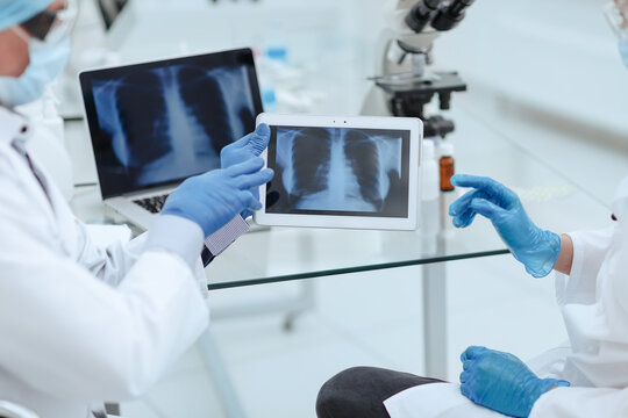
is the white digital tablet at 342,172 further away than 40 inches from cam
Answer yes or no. Yes.
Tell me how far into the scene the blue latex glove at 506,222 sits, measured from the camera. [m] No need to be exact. ~1.78 meters.
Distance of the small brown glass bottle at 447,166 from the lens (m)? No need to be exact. ~2.14 meters.
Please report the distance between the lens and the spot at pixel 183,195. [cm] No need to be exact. ~163 centimeters.
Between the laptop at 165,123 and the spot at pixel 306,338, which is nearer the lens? The laptop at 165,123.
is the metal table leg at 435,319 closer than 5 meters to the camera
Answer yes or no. Yes.
